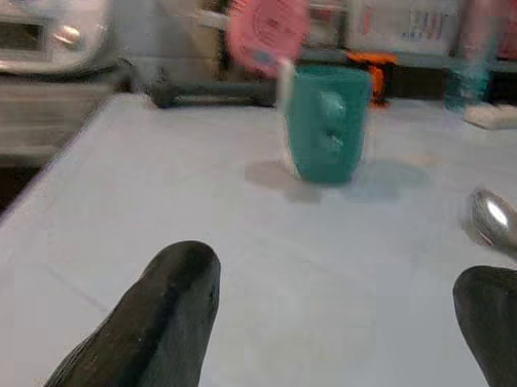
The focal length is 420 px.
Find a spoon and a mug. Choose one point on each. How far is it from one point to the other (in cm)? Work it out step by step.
Spoon: pixel (499, 221), depth ≈ 30.4 cm
Mug: pixel (323, 98), depth ≈ 32.5 cm
Gap across the image ≈ 16.1 cm
Depth gap = 32.5 - 30.4 = 2.1 cm
Total distance = √(gap across the image² + depth gap²) = √(16.1² + 2.1²) = 16.2 cm
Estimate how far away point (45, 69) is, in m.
0.698
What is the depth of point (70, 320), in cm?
20.5
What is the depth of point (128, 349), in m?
0.061
